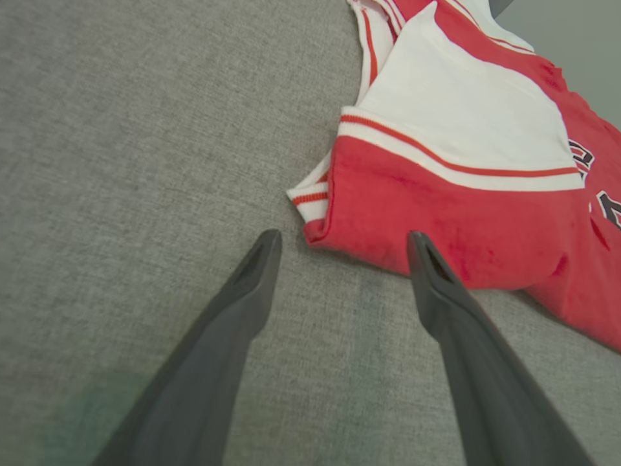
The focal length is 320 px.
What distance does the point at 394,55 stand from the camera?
6.25 inches

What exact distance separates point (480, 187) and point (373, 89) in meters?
0.068

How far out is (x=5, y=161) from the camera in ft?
0.298

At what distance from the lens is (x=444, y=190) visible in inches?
5.20

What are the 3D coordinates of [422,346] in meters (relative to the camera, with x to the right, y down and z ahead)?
(0.043, 0.044, 0.120)

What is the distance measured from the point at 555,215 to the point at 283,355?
14.7cm

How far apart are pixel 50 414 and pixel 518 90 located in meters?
0.263

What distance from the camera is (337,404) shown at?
104mm

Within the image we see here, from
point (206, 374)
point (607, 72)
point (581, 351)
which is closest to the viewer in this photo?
point (206, 374)

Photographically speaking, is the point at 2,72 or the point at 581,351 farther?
the point at 581,351

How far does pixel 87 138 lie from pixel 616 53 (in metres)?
0.814

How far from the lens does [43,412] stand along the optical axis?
7.9 cm

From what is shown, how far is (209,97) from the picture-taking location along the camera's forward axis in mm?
119

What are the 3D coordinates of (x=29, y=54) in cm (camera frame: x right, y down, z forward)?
(-9.2, -5.8, 10.2)

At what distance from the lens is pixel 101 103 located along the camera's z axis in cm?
10.5

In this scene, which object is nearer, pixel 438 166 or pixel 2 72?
pixel 2 72

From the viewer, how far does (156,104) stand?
4.38 inches

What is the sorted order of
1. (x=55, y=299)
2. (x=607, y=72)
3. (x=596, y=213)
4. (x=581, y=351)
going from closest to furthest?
1. (x=55, y=299)
2. (x=581, y=351)
3. (x=596, y=213)
4. (x=607, y=72)

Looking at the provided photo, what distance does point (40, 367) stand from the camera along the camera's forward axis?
0.081 metres

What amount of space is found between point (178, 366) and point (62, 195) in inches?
2.59

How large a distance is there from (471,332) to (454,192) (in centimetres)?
8.2

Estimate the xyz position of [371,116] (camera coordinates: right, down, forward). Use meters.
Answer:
(0.026, -0.049, 0.128)

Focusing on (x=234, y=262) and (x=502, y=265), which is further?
(x=502, y=265)
